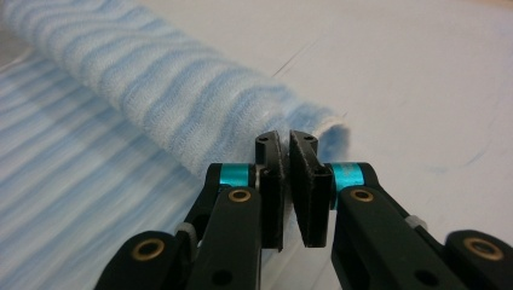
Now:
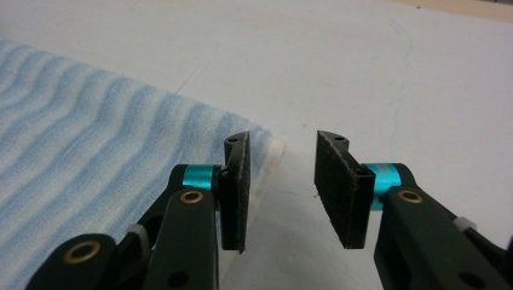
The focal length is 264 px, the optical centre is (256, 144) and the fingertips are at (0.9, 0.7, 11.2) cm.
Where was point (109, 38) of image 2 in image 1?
[225, 14]
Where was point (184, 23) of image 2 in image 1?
[291, 8]
